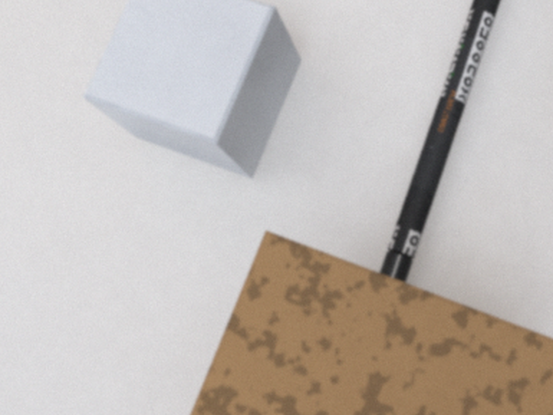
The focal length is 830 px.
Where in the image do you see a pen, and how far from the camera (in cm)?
[445,121], 24.9 cm

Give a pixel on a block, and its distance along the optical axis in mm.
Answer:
(196, 71), 232 mm

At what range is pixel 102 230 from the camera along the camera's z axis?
27.5 centimetres

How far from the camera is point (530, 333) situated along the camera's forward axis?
0.498 feet

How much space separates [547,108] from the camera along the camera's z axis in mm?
251

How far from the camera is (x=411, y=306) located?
15.7cm

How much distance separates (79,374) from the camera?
26.6 centimetres
